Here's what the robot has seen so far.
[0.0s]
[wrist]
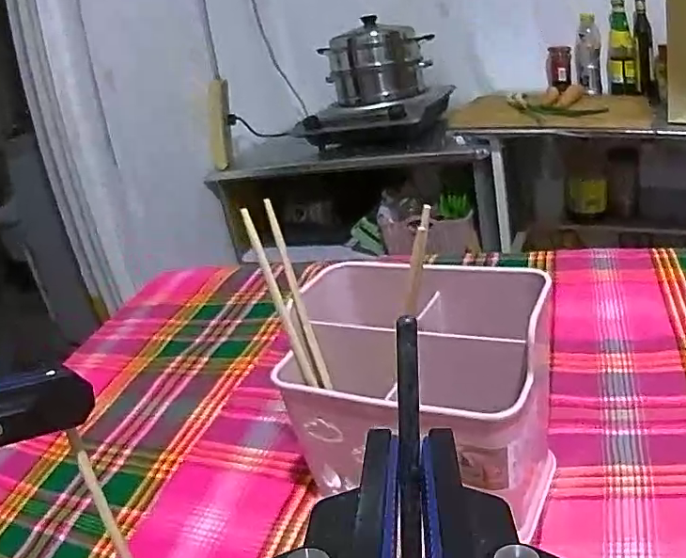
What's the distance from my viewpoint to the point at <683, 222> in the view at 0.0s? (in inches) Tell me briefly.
Maybe 52.2 in.
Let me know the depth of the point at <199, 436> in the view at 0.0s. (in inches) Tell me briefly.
18.4 in, roughly.
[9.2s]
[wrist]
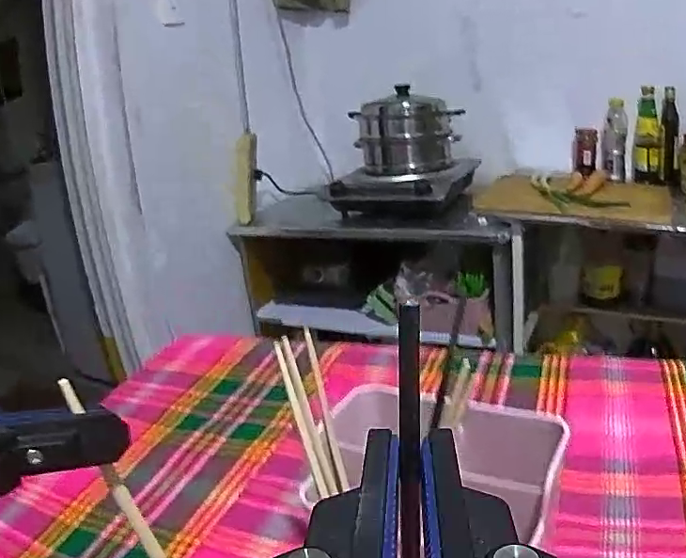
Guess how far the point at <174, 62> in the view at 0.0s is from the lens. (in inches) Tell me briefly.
About 52.5 in.
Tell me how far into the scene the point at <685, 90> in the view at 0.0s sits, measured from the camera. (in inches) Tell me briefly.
Somewhere near 37.9 in.
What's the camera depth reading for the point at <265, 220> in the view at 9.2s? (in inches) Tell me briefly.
Roughly 59.8 in.
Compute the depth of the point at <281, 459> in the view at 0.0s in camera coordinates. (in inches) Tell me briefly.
Looks like 16.7 in.
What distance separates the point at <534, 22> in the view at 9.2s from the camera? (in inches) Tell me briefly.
It's roughly 55.7 in from the lens.
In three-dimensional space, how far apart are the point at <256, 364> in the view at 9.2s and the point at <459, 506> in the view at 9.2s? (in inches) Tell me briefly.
~26.3 in
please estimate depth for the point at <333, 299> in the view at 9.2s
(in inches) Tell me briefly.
Estimated at 61.6 in.
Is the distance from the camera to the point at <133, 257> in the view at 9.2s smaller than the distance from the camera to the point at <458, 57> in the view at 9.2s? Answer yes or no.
Yes.
